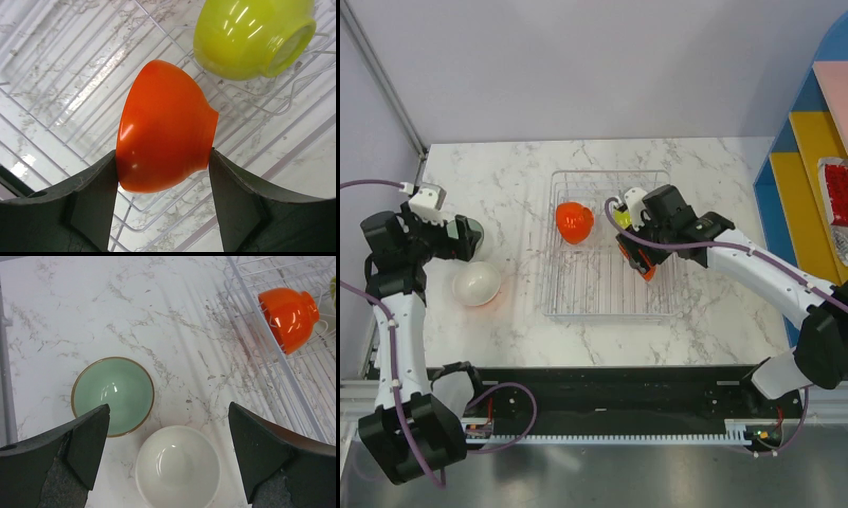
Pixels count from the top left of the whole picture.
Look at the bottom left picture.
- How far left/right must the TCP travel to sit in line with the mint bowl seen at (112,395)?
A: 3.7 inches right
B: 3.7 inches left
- B
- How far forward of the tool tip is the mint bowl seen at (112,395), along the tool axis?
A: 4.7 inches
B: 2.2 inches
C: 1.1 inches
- A
